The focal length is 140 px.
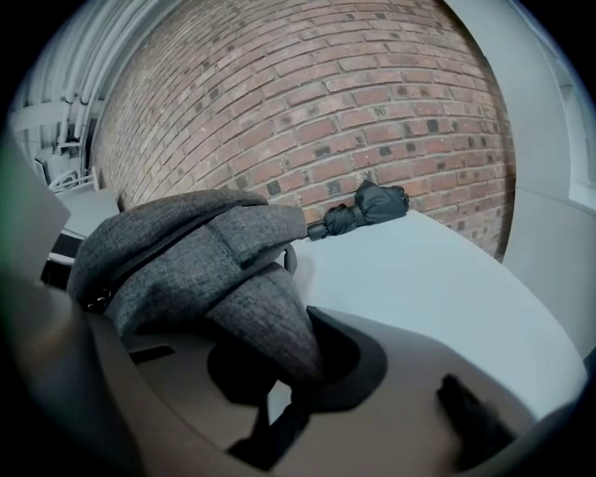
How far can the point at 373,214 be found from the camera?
32.3cm

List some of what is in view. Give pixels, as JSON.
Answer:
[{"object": "padded grey shoulder strap", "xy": [265, 312]}]

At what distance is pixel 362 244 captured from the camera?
11.05 inches

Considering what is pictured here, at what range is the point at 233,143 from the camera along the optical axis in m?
0.38

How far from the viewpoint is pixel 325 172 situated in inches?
15.02

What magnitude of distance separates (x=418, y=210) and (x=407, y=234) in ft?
0.71

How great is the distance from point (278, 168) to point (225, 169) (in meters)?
0.19

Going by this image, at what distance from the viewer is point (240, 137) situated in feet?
1.21

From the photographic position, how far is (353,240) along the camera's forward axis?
31.0 centimetres

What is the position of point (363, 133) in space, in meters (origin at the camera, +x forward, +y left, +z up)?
(0.317, -0.173, 0.291)

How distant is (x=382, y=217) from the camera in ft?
1.06

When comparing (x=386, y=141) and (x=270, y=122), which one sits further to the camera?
(x=270, y=122)

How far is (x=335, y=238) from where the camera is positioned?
1.134 feet

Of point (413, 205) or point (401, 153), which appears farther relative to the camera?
point (413, 205)

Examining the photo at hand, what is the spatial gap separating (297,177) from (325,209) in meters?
0.13

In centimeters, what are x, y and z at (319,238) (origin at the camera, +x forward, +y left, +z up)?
(37.1, -5.0, 0.0)

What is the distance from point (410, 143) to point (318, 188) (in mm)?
309
